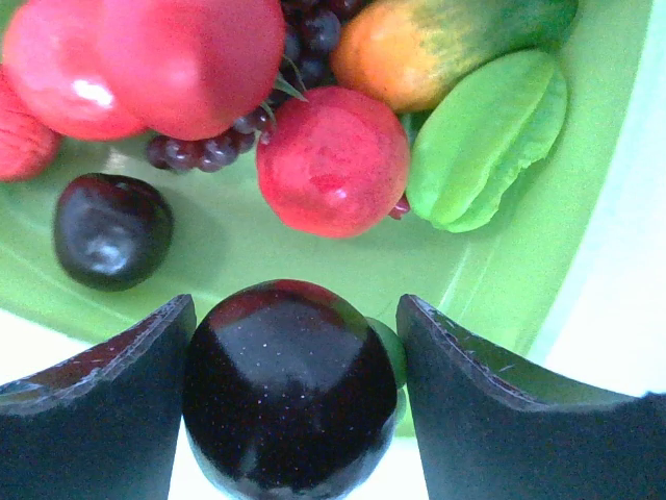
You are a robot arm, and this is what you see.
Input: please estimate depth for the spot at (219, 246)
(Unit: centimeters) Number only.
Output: 26.7
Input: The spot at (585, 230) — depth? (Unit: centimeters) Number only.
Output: 18.9
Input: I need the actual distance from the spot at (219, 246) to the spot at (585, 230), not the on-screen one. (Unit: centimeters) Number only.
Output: 18.8
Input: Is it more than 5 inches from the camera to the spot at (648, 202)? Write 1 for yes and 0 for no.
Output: 1
